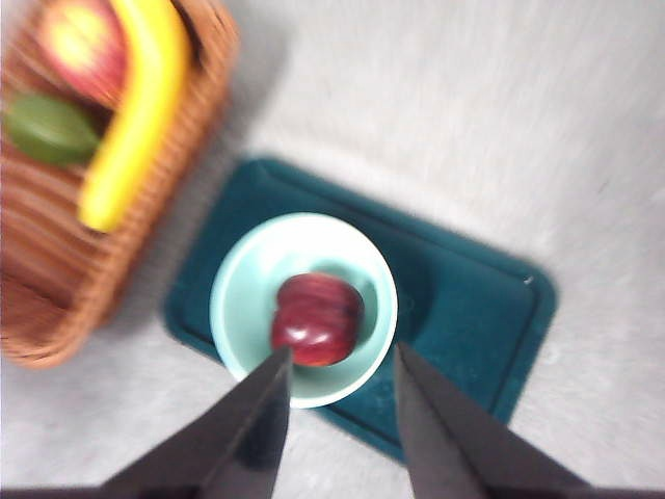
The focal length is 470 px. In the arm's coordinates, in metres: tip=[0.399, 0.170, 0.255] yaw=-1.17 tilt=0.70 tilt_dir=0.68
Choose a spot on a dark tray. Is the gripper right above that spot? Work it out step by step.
Dark tray: pixel (469, 312)
Where the gripper would land: (409, 380)
Error right in the picture ≈ 0.044 m
Error up in the picture ≈ 0.048 m
Picture right, in the arm's axes = (cos(yaw), sin(yaw)) = (cos(-1.17), sin(-1.17)) = (0.390, -0.921)
Picture up, in the arm's axes = (-sin(yaw), cos(yaw)) = (0.921, 0.390)
Move = error right * picture right + error up * picture up = 0.044 * (0.390, -0.921) + 0.048 * (0.921, 0.390) = (0.061, -0.022) m
Goal = tip + move = (0.399, 0.170) + (0.061, -0.022) = (0.460, 0.148) m
Length of the move = sqrt(0.061^2 + (-0.022)^2) = 0.065 m
Lined up (within 0.02 m)? 0.065 >= 0.02, so no
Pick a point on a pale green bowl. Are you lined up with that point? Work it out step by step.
Pale green bowl: pixel (241, 282)
Where the gripper would land: (409, 380)
Error right in the picture ≈ -0.111 m
Error up in the picture ≈ 0.064 m
Picture right, in the arm's axes = (cos(yaw), sin(yaw)) = (cos(-1.17), sin(-1.17)) = (0.390, -0.921)
Picture up, in the arm's axes = (-sin(yaw), cos(yaw)) = (0.921, 0.390)
Move = error right * picture right + error up * picture up = -0.111 * (0.390, -0.921) + 0.064 * (0.921, 0.390) = (0.016, 0.127) m
Goal = tip + move = (0.399, 0.170) + (0.016, 0.127) = (0.415, 0.297) m
Length of the move = sqrt(0.016^2 + 0.127^2) = 0.128 m
Lined up (within 0.02 m)? 0.128 >= 0.02, so no
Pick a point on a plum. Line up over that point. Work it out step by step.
Plum: pixel (317, 319)
Where the gripper would land: (409, 380)
Error right in the picture ≈ -0.053 m
Error up in the picture ≈ 0.036 m
Picture right, in the arm's axes = (cos(yaw), sin(yaw)) = (cos(-1.17), sin(-1.17)) = (0.390, -0.921)
Picture up, in the arm's axes = (-sin(yaw), cos(yaw)) = (0.921, 0.390)
Move = error right * picture right + error up * picture up = -0.053 * (0.390, -0.921) + 0.036 * (0.921, 0.390) = (0.012, 0.063) m
Goal = tip + move = (0.399, 0.170) + (0.012, 0.063) = (0.411, 0.233) m
Length of the move = sqrt(0.012^2 + 0.063^2) = 0.064 m
Lined up to begin with (within 0.02 m)? 0.064 >= 0.02, so no
